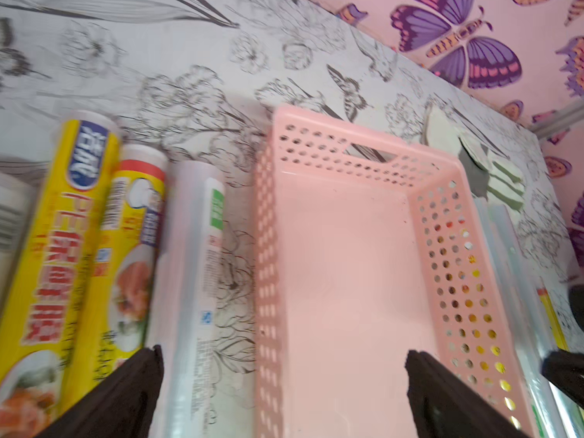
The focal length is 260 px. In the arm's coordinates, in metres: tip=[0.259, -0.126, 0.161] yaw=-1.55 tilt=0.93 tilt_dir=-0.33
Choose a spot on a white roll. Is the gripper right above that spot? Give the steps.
White roll: at (187, 278)
Going straight down, the gripper lands at: (210, 345)
Gap right in the image ≈ -0.029 m
Gap up in the image ≈ 0.045 m
Image right, in the arm's axes = (cos(yaw), sin(yaw)) = (cos(-1.55), sin(-1.55)) = (0.021, -1.000)
Image up, in the arm's axes = (-sin(yaw), cos(yaw)) = (1.000, 0.021)
Move = gap right · image right + gap up · image up = -0.029 · (0.021, -1.000) + 0.045 · (1.000, 0.021) = (0.044, 0.030) m
New position = tip + move = (0.259, -0.126) + (0.044, 0.030) = (0.303, -0.096) m
Length of the move = √(0.044² + 0.030²) = 0.053 m
Lined up (within 0.02 m)? 0.053 ≥ 0.02, so no
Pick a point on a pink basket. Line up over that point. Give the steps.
Pink basket: at (375, 280)
Going straight down, the gripper lands at: (210, 345)
Gap right in the image ≈ 0.186 m
Gap up in the image ≈ 0.062 m
Image right, in the arm's axes = (cos(yaw), sin(yaw)) = (cos(-1.55), sin(-1.55)) = (0.021, -1.000)
Image up, in the arm's axes = (-sin(yaw), cos(yaw)) = (1.000, 0.021)
Move = gap right · image right + gap up · image up = 0.186 · (0.021, -1.000) + 0.062 · (1.000, 0.021) = (0.066, -0.185) m
New position = tip + move = (0.259, -0.126) + (0.066, -0.185) = (0.325, -0.311) m
Length of the move = √(0.066² + (-0.185)²) = 0.196 m
Lined up already (within 0.02 m)? 0.196 ≥ 0.02, so no
